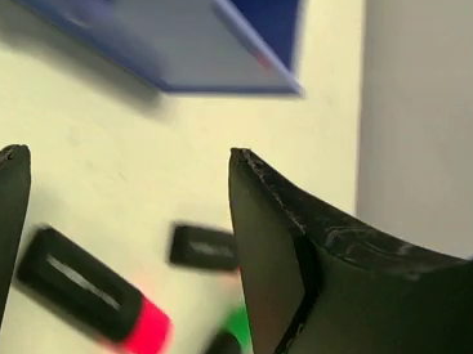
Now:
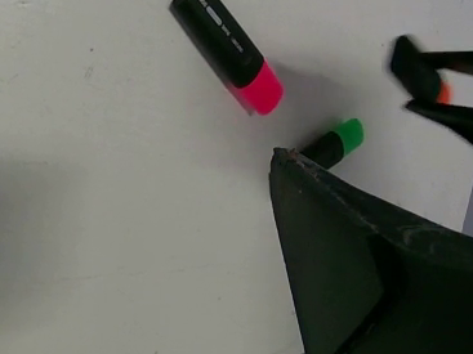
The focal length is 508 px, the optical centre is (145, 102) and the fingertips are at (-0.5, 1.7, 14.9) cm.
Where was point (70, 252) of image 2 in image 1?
out of view
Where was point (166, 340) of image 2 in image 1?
out of view
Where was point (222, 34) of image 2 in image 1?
[89, 296]
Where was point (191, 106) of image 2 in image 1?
out of view
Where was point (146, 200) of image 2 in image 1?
out of view
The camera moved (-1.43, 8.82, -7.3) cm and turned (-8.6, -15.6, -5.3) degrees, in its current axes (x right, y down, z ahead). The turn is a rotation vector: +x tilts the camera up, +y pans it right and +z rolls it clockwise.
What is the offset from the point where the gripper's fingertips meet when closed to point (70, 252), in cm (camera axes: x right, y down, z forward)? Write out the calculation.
Same point in image 1: out of view, so can't triangulate
Depth by eye ≈ 26.6 cm
Right of the camera = (x - centre x) * depth / focal length = (70 - 145) * 26.6 / 508 = -3.9 cm
Down from the camera = (y - centre y) * depth / focal length = (252 - 102) * 26.6 / 508 = 7.9 cm
From the fingertips = (right, down, depth) - fingertips = (-3.9, 7.9, 26.6) - (-0.5, 1.7, 14.9) = (-3.4, 6.2, 11.7) cm
Between the fingers? no
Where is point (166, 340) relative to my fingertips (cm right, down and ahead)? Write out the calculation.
Same point in image 1: out of view, so can't triangulate
Depth by eye ≈ 32.8 cm
Right of the camera = (x - centre x) * depth / focal length = (166 - 145) * 32.8 / 508 = 1.4 cm
Down from the camera = (y - centre y) * depth / focal length = (340 - 102) * 32.8 / 508 = 15.4 cm
From the fingertips = (right, down, depth) - fingertips = (1.4, 15.4, 32.8) - (-0.5, 1.7, 14.9) = (1.9, 13.7, 17.9) cm
Between the fingers? no
